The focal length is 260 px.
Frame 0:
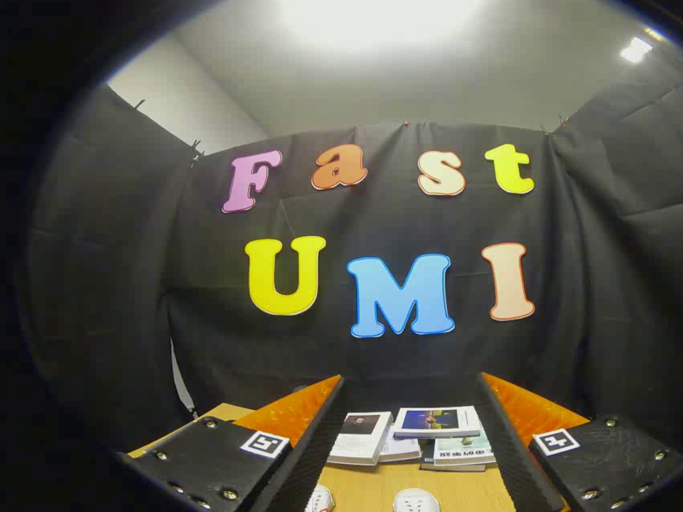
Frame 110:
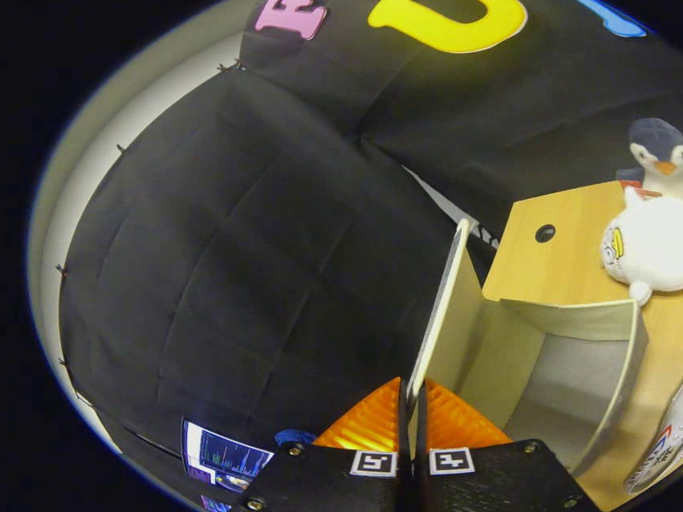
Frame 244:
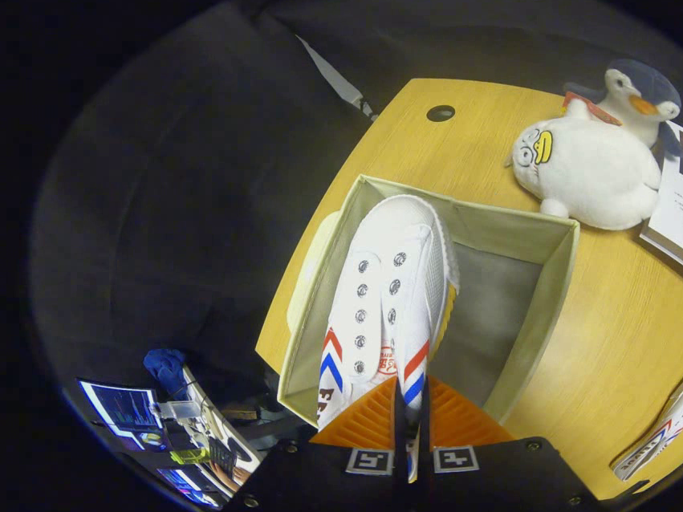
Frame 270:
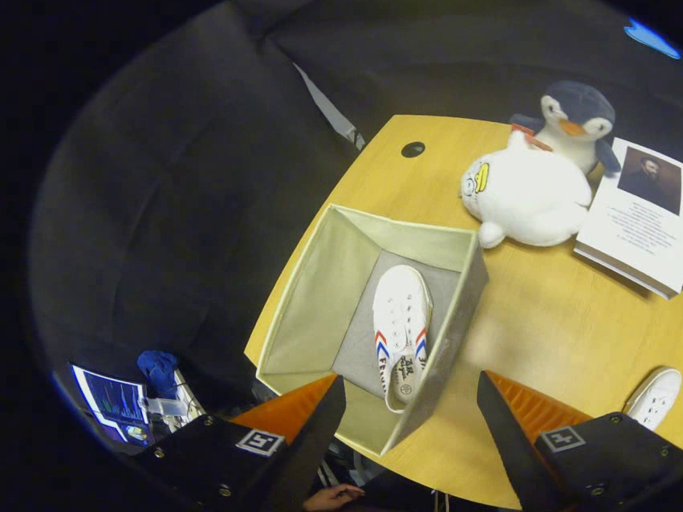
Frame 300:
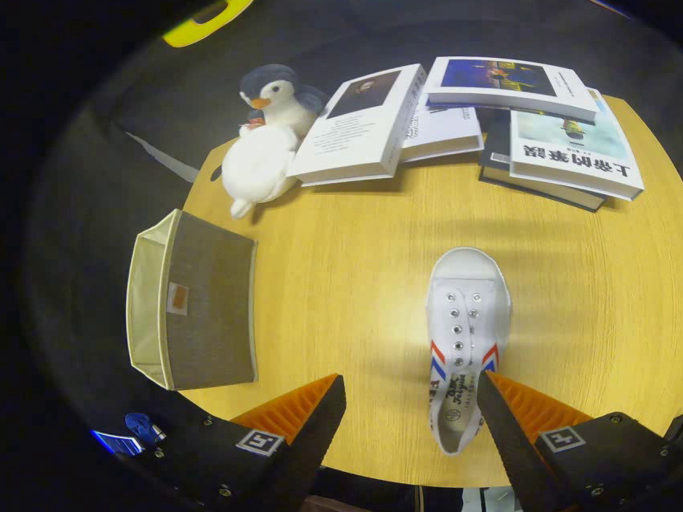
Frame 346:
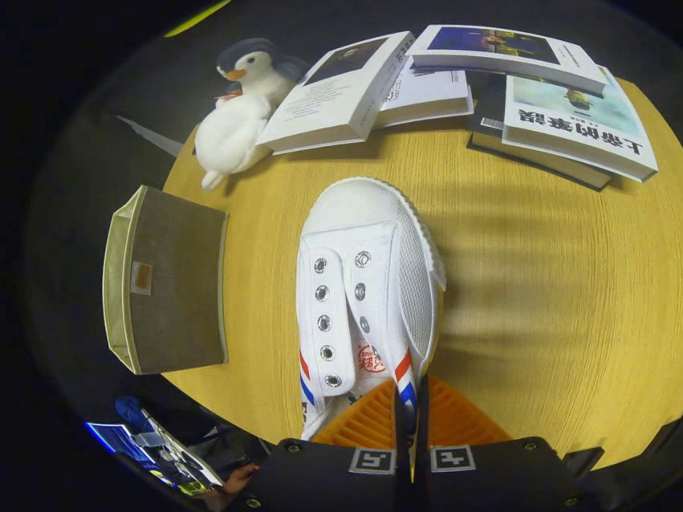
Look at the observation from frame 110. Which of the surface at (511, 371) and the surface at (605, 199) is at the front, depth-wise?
The surface at (511, 371) is closer.

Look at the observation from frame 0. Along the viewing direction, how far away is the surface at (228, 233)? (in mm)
It's about 1157 millimeters away.

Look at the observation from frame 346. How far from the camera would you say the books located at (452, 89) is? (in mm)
Roughly 218 millimeters.

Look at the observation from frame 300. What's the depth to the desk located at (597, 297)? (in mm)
About 199 millimeters.

